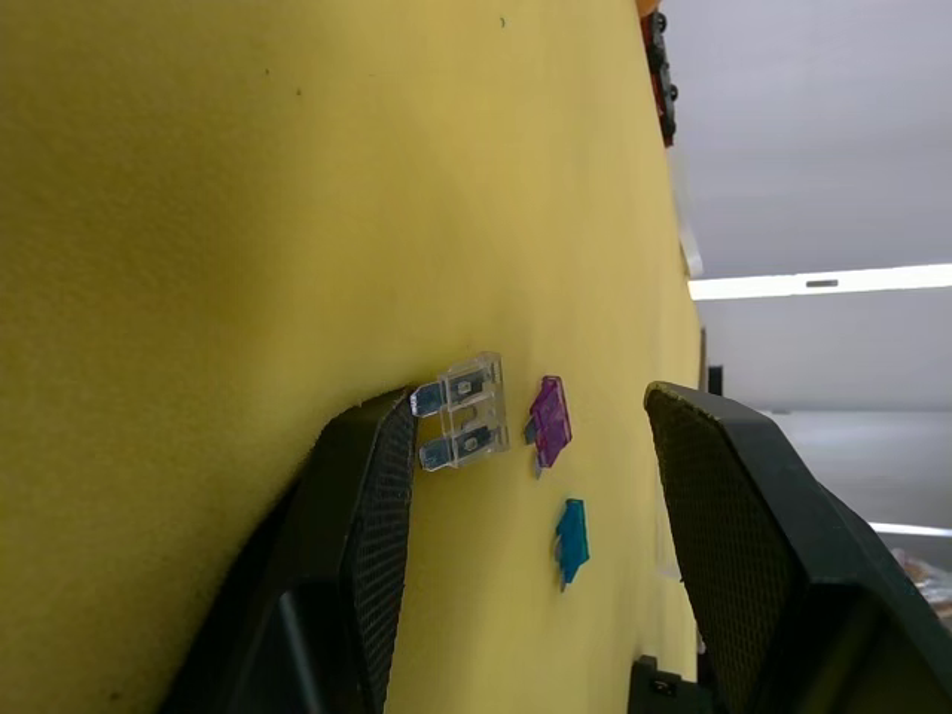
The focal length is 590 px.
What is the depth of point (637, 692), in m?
0.259
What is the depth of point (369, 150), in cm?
8.7
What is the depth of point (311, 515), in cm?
6.1
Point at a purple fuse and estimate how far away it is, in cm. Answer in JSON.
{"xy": [548, 420], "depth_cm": 14.6}
